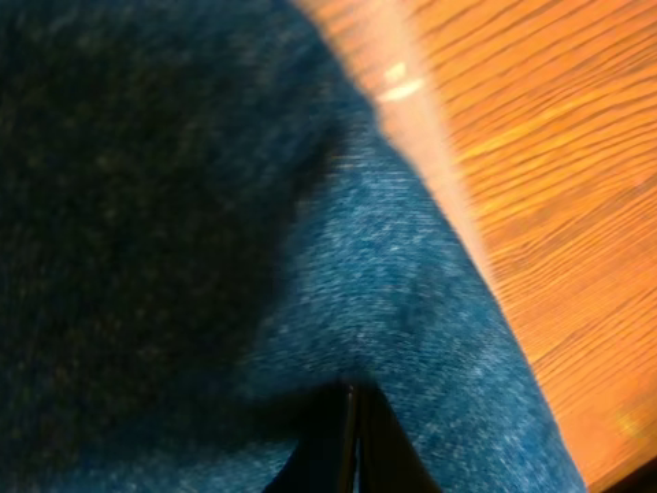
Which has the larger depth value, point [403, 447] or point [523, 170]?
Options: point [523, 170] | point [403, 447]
point [523, 170]
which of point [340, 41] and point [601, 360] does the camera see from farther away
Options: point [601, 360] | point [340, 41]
point [601, 360]
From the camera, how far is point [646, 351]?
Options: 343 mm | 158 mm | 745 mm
343 mm
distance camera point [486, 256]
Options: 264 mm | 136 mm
264 mm
